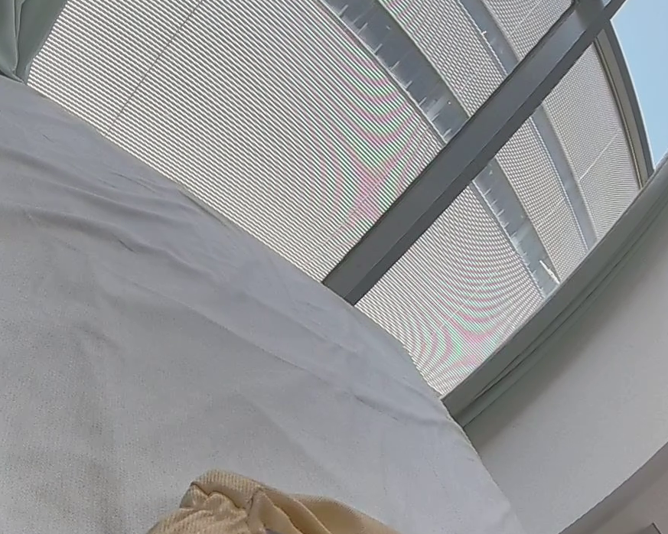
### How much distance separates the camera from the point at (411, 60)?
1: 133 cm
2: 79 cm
1

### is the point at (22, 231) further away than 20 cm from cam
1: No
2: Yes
2

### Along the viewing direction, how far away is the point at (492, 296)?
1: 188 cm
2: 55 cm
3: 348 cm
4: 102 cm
1

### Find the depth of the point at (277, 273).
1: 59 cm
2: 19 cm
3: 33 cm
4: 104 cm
4

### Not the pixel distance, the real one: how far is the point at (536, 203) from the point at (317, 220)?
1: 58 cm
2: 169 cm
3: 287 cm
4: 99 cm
4

